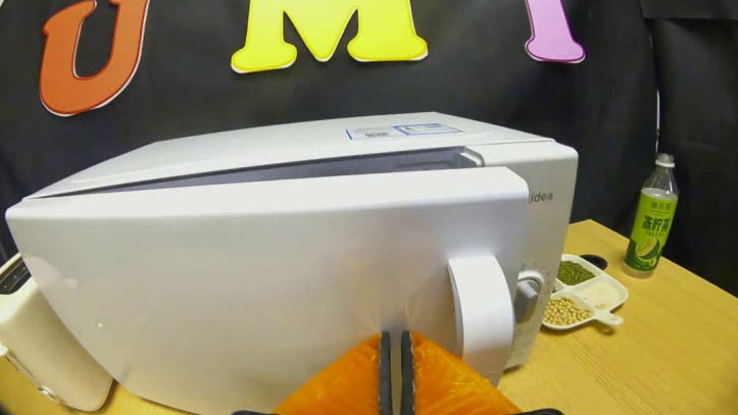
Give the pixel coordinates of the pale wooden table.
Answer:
(673, 375)

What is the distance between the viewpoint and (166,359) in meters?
0.147

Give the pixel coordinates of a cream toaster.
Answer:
(37, 335)

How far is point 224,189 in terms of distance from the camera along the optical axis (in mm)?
127

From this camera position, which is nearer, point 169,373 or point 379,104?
point 169,373

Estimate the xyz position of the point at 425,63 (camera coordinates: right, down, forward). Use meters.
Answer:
(0.096, -0.297, 0.533)

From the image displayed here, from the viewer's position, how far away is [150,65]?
0.417 m

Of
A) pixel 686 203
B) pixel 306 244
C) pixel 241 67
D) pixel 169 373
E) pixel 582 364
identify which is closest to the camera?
pixel 306 244

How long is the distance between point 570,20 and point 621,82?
0.224 m

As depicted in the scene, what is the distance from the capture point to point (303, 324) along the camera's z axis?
0.137 meters

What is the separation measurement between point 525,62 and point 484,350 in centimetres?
65.5

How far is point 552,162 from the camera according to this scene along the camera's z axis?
0.163 m

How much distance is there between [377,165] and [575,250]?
1.486ft

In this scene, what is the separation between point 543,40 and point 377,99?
39.8cm

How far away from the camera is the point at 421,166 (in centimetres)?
17.6

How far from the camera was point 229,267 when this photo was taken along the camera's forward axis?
0.407 feet

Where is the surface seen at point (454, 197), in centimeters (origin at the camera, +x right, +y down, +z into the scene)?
(3.3, -0.4, 12.1)

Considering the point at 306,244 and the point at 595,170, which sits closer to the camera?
the point at 306,244

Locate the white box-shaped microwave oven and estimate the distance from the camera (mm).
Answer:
[326,234], 121 mm

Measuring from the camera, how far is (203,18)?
1.382ft
